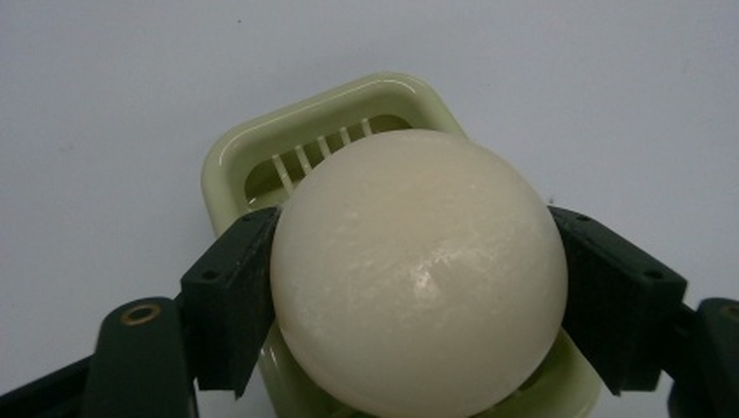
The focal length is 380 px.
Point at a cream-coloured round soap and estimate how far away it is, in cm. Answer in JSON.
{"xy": [419, 267], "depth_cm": 7.0}
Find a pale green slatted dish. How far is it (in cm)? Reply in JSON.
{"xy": [262, 157], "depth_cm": 13.1}
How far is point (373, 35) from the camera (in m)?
0.182
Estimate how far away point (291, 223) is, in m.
0.080
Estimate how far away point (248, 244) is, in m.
0.078
